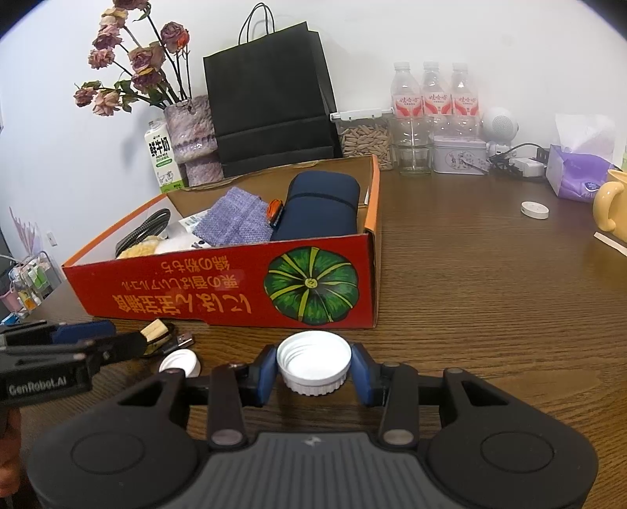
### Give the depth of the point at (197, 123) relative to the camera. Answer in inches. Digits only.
21.5

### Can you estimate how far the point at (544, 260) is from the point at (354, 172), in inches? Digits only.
9.6

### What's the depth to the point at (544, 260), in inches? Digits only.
8.4

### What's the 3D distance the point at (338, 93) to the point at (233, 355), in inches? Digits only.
23.4

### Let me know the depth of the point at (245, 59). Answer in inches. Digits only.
17.7

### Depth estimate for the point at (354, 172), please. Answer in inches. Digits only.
13.5

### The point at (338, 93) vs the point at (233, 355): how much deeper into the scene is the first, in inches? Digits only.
13.8

